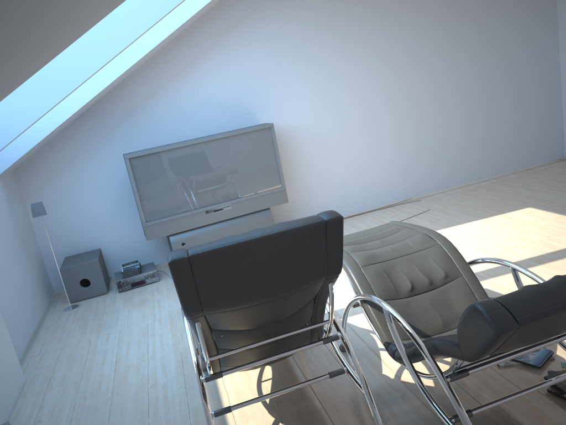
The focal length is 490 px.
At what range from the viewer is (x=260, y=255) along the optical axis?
201cm

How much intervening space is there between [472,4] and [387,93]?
1.65m

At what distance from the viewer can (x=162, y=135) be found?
5.72 meters

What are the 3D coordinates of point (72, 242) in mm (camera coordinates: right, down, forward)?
(-2441, 349, 5675)

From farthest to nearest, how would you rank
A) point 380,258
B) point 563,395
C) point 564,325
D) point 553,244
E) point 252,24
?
1. point 252,24
2. point 553,244
3. point 380,258
4. point 563,395
5. point 564,325

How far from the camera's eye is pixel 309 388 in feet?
9.92

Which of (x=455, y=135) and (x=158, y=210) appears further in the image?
(x=455, y=135)

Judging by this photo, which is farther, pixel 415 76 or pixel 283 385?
pixel 415 76

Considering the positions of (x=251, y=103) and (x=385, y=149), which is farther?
(x=385, y=149)

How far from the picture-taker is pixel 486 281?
396 centimetres

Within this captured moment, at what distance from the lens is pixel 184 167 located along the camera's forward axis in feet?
17.6

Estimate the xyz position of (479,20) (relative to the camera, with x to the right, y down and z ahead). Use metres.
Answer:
(2.61, -2.55, 6.52)

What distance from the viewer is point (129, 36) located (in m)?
3.54

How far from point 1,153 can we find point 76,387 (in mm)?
2458

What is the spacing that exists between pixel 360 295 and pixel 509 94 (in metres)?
5.36

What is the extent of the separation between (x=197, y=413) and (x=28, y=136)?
326 cm

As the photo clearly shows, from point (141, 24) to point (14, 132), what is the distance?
3.89 feet

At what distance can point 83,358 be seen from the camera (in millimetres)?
4016

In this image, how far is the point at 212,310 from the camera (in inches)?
82.6

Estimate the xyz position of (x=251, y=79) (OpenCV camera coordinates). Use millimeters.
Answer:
(-381, -1586, 5872)

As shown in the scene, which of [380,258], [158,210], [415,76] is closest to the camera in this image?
[380,258]

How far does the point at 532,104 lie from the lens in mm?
6975

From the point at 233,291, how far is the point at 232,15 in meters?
4.48
